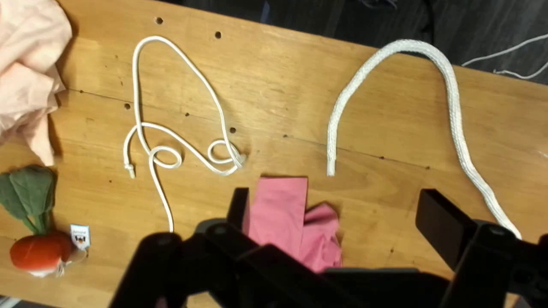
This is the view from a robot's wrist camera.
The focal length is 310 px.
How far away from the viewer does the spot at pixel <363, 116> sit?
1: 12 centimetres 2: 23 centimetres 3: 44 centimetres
3: 44 centimetres
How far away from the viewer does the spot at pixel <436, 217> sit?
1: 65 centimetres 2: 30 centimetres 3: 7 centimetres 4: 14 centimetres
4: 14 centimetres
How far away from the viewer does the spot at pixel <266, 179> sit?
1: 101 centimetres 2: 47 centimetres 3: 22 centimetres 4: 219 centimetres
2: 47 centimetres
